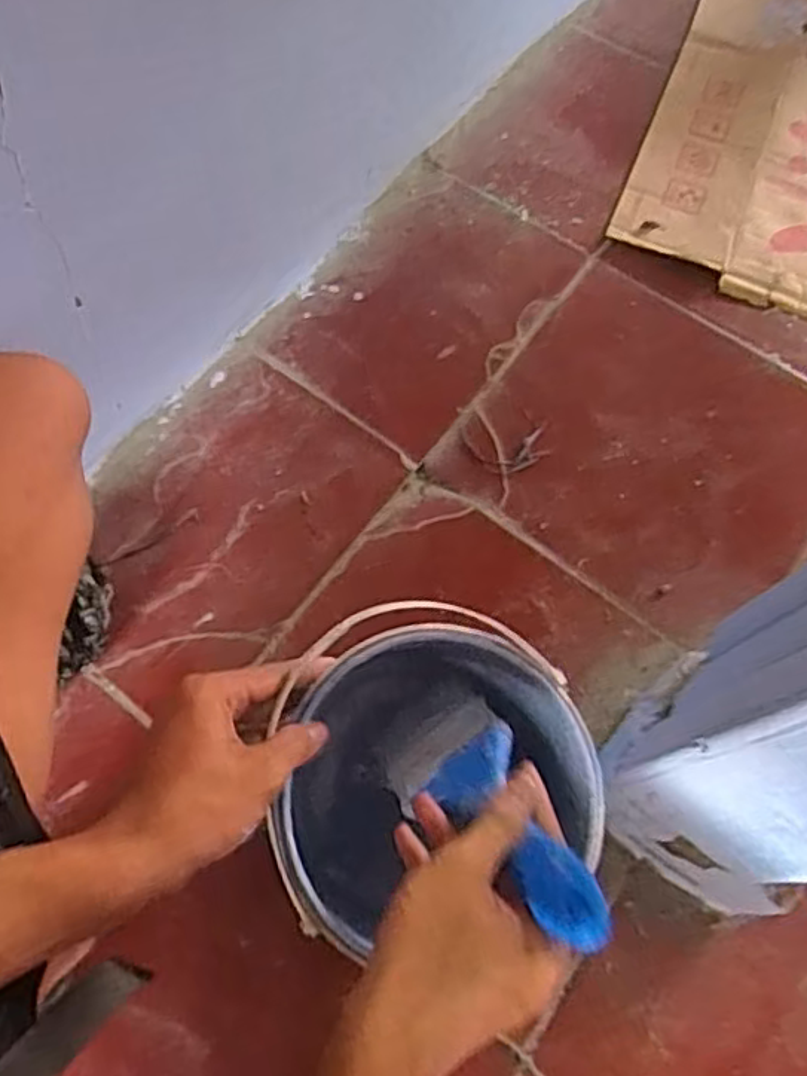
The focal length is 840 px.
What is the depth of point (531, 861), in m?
0.425
